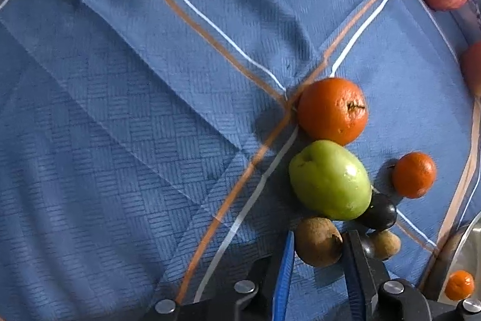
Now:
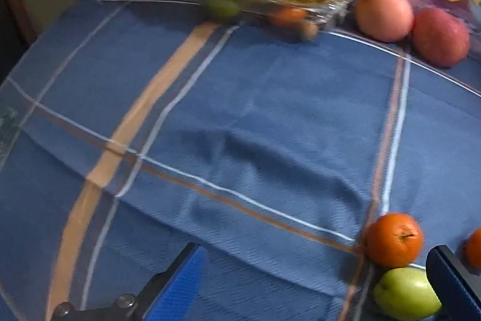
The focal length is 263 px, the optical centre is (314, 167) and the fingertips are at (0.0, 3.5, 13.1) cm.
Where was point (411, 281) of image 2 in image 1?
[345, 160]
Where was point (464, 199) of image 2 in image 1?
[406, 118]
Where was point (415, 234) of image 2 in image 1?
[363, 111]
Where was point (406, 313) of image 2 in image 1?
[325, 201]
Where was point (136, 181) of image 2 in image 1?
out of view
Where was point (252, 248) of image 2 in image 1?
[161, 51]
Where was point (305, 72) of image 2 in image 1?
out of view
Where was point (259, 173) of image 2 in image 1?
out of view
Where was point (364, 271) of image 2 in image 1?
[284, 133]
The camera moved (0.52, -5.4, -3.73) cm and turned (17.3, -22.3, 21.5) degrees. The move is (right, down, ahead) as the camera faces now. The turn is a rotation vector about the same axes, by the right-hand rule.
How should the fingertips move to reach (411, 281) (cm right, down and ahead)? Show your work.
Match in image 1: (345, 160)
Lens distortion: too large to triangulate
Estimated depth ≈ 14.9 cm
Right of the camera ≈ 6.2 cm
Down from the camera ≈ 7.3 cm
From the fingertips = (right, down, depth) − fingertips = (6.2, 7.3, 14.9) − (0.0, 3.5, 13.1) = (6.2, 3.8, 1.8) cm
If I closed now, would that point be between the fingertips? no
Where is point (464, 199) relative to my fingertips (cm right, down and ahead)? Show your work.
Match in image 1: (406, 118)
Lens distortion: too large to triangulate
Estimated depth ≈ 21.4 cm
Right of the camera ≈ 14.0 cm
Down from the camera ≈ 3.0 cm
From the fingertips = (right, down, depth) − fingertips = (14.0, 3.0, 21.4) − (0.0, 3.5, 13.1) = (14.0, -0.5, 8.3) cm
If I closed now, would that point be between the fingertips? no
